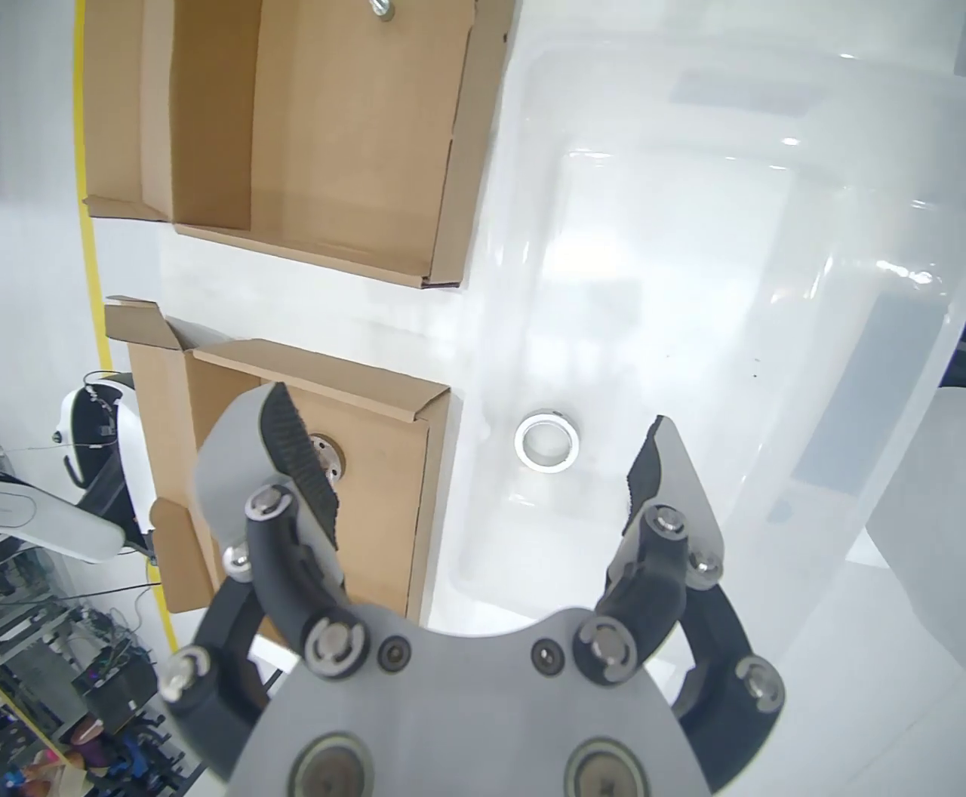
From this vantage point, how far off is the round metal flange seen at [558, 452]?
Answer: I'd estimate 29.0 cm.
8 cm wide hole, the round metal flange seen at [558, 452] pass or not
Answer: yes
